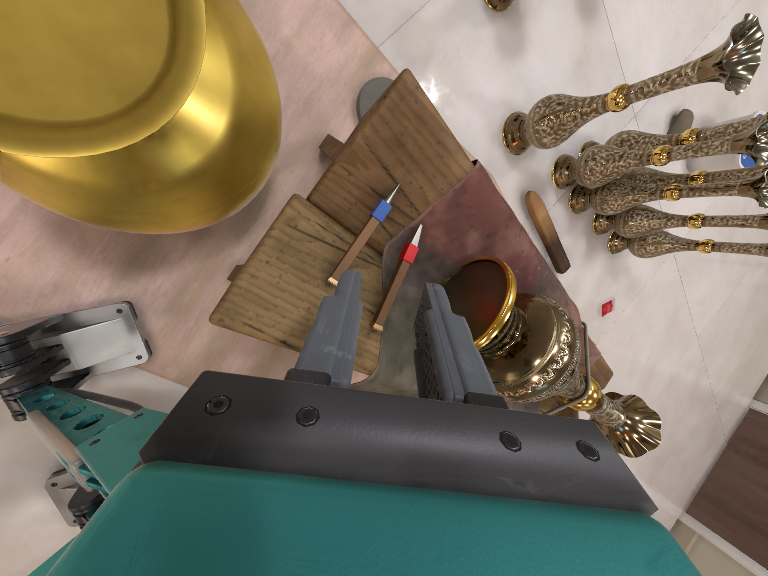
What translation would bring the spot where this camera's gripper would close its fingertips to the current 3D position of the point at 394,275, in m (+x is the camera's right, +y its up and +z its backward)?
(0.007, 0.018, -0.122)

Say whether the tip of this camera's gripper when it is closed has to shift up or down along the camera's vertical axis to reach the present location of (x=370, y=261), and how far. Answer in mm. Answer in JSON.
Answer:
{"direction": "up", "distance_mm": 34}

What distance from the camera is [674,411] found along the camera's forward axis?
1.41 metres

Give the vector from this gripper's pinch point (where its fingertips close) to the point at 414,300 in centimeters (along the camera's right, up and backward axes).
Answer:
(3.1, -0.8, -16.0)

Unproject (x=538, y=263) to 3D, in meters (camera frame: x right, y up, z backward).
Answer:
(0.173, 0.027, -0.314)

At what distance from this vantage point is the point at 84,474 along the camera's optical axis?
0.24 metres

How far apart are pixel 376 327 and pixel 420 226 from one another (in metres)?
0.11

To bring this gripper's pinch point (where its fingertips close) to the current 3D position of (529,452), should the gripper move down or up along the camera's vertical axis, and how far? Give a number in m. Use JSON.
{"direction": "down", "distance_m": 0.028}

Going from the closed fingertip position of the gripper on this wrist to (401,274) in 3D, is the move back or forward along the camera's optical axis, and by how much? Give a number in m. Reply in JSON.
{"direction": "forward", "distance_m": 0.121}

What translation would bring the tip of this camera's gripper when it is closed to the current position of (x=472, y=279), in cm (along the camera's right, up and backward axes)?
(8.4, 1.4, -12.1)

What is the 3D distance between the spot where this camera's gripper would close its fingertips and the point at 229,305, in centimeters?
13.5

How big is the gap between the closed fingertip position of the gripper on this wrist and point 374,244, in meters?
0.16

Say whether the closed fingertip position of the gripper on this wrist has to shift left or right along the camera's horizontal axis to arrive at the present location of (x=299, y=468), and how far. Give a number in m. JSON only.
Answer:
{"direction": "left", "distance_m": 0.017}

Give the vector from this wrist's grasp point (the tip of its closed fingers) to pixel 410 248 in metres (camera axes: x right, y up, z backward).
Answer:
(0.023, 0.045, -0.122)

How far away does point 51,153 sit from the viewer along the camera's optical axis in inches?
7.73

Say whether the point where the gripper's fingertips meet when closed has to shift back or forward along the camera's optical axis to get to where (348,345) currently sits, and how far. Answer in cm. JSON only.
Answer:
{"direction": "back", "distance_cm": 5.9}

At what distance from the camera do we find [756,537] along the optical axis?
155.4cm

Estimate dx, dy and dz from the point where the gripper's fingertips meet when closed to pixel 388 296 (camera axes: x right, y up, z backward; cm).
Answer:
(0.1, -0.2, -11.7)
